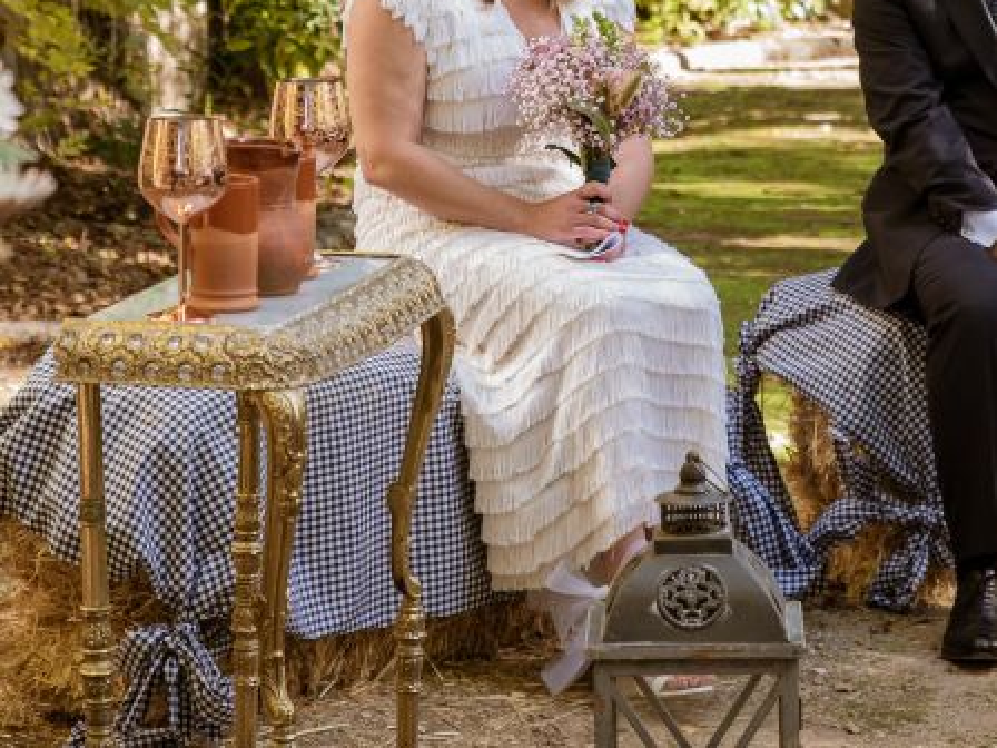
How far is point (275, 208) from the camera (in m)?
3.215
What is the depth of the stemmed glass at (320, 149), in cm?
356.2
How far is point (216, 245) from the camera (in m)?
3.068
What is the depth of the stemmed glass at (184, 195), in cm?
299.0
